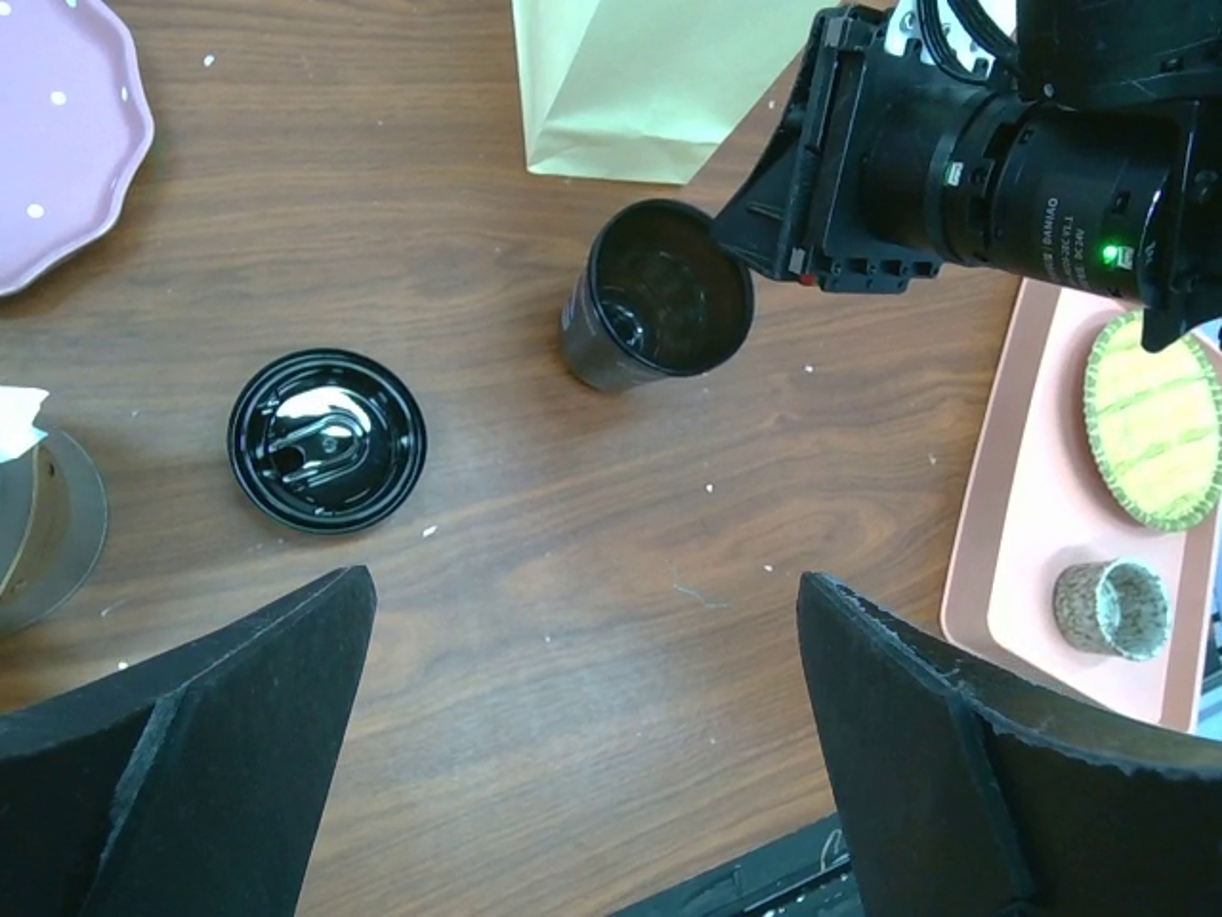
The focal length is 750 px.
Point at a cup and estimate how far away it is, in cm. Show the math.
Pixel: (1114, 610)
Edges: (1054, 610), (1171, 610)
Apparent span = 1171 − 1054 = 117 px
Real span ≈ 8.3 cm
Distance from the camera = focal length × real span / apparent span = 750 × 8.3 / 117 = 53.2 cm
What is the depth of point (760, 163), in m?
0.32
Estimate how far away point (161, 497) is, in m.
0.35
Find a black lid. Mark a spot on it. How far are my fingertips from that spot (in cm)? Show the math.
Where the fingertips would meet: pixel (582, 587), depth ≈ 14.8 cm
Black lid: pixel (325, 428), depth ≈ 36.6 cm
Ahead = object depth − fingertip depth = 36.6 − 14.8 = 21.8 cm
Right of the fingertips ≈ -13.9 cm
Down from the fingertips ≈ -4.2 cm
Total distance = √(ahead² + right² + down²) = √(21.8² + (-13.9)² + (-4.2)²) = 26.2 cm
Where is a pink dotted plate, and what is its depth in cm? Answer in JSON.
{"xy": [73, 109], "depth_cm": 35.1}
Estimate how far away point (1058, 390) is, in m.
0.58
